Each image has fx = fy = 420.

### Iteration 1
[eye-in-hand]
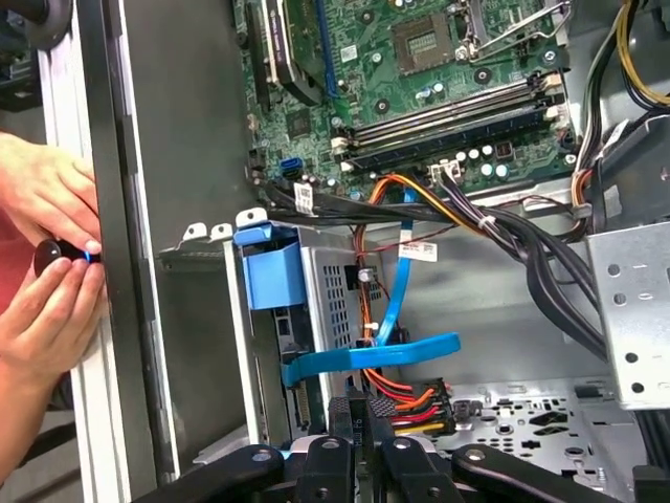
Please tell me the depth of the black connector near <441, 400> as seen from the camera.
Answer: 18.4 cm.
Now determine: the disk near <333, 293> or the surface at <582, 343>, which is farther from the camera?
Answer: The disk near <333, 293>.
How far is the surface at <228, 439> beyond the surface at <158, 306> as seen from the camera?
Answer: 3.4 cm.

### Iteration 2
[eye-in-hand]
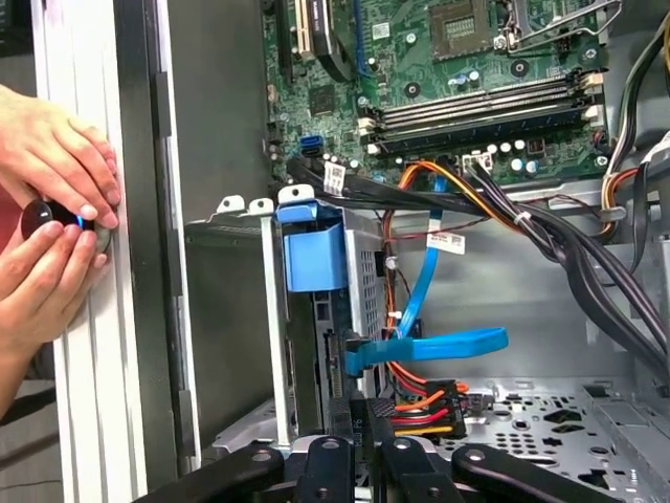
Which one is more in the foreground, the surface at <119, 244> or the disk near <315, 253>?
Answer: The disk near <315, 253>.
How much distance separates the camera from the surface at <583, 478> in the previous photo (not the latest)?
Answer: 17.8 cm.
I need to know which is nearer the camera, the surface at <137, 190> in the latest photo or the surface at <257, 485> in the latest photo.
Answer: The surface at <257, 485> in the latest photo.
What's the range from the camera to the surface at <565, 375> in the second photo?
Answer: 29.6 cm.
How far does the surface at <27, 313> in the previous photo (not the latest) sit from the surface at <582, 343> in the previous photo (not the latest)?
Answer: 45.8 cm.
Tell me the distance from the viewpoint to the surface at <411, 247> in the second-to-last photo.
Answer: 26.7 cm.
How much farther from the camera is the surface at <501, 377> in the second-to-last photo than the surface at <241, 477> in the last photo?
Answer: 20.9 cm.
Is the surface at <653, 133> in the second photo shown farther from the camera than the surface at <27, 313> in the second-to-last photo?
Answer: Nope.
